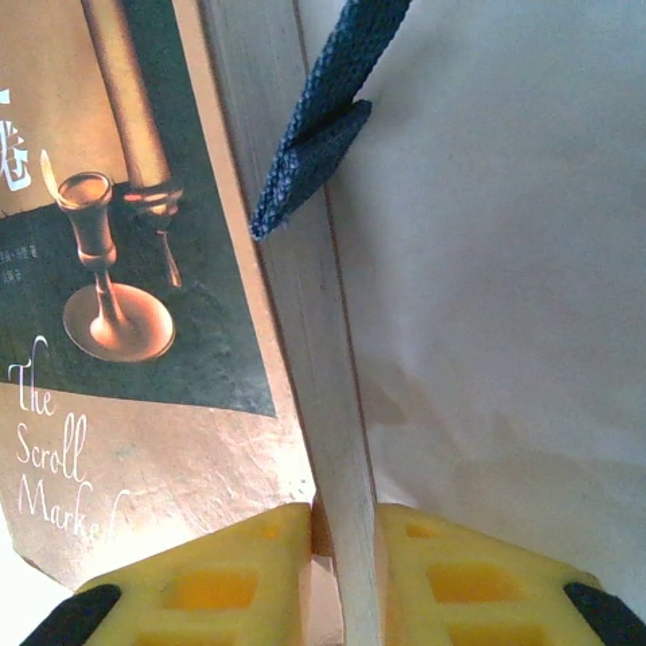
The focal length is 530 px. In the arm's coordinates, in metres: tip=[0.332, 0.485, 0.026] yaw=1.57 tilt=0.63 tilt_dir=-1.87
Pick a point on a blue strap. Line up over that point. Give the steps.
Blue strap: at (316, 121)
Spot straight below the gripper: (345, 528)
Gap right in the image ≈ 0.000 m
Gap up in the image ≈ 0.067 m
Image right, in the arm's axes = (cos(yaw), sin(yaw)) = (cos(1.57), sin(1.57)) = (0.001, 1.000)
Image up, in the arm's axes = (-sin(yaw), cos(yaw)) = (-1.000, 0.001)
Move = gap right · image right + gap up · image up = 0.000 · (0.001, 1.000) + 0.067 · (-1.000, 0.001) = (-0.067, 0.000) m
Goal = tip + move = (0.332, 0.485) + (-0.067, 0.000) = (0.265, 0.485) m
Length of the move = √((-0.067)² + 0.000²) = 0.067 m
Lined up before the move (within 0.02 m)? 0.067 ≥ 0.02, so no
